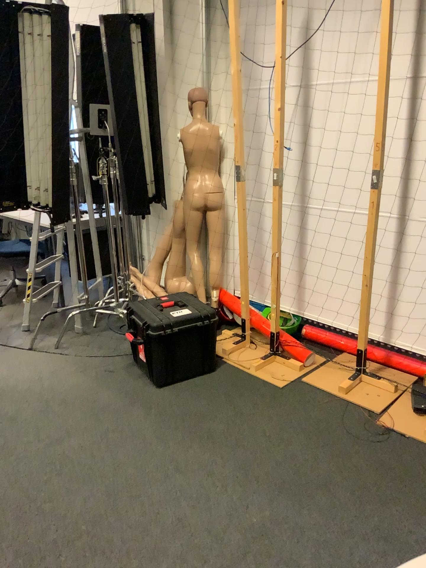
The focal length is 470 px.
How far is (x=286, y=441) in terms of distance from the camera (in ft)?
7.68

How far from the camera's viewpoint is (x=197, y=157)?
3338 millimetres

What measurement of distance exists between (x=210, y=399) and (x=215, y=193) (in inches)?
58.0

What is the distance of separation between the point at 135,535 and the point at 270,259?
5.28 ft

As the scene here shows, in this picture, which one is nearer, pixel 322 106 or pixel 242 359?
pixel 322 106

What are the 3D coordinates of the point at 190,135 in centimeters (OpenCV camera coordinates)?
(-15, -100, 331)

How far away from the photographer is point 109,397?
275 centimetres

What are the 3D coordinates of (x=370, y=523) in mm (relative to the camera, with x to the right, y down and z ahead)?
(623, 966, 1854)

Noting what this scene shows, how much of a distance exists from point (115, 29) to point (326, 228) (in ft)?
6.12

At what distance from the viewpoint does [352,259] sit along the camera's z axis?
119 inches

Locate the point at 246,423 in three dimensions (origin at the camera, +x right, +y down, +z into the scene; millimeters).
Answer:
(180, 771, 2490)

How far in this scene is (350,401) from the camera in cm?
264

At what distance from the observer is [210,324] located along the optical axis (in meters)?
2.92

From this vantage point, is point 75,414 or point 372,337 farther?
point 372,337

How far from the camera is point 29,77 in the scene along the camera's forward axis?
302 cm

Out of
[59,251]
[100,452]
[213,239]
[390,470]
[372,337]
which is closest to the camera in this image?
[390,470]

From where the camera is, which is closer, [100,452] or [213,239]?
[100,452]

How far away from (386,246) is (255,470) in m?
1.54

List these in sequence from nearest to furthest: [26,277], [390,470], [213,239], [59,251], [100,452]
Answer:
[390,470], [100,452], [26,277], [213,239], [59,251]

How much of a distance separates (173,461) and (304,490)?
0.61m

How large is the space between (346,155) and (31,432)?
238 cm

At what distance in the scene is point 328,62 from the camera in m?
2.84

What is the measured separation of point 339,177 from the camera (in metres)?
2.95
